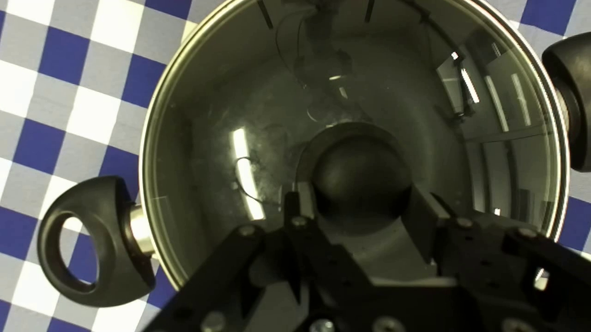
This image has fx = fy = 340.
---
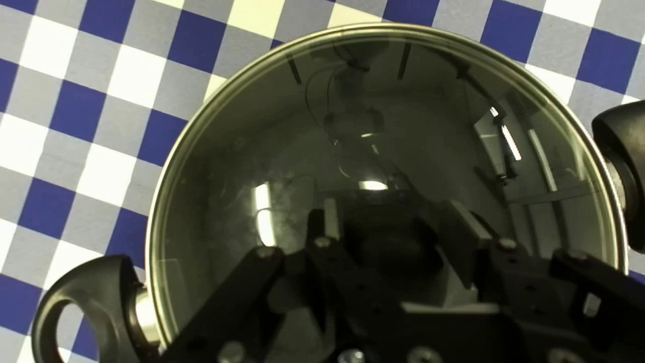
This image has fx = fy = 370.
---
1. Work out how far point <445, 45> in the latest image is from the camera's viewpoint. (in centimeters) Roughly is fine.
20 centimeters
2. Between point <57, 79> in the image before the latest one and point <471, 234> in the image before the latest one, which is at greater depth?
point <57, 79> in the image before the latest one
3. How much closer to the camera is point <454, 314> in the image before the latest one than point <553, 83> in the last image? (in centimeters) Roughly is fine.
21 centimeters
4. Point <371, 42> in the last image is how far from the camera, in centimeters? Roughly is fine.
20 centimeters
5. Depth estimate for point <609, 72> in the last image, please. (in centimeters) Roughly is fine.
30 centimeters
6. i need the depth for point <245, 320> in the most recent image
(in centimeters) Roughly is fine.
9 centimeters
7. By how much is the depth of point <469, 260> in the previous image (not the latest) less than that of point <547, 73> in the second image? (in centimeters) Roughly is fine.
20 centimeters
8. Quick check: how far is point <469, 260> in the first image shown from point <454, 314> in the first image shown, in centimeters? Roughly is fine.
2 centimeters
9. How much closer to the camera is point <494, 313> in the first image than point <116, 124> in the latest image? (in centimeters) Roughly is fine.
24 centimeters
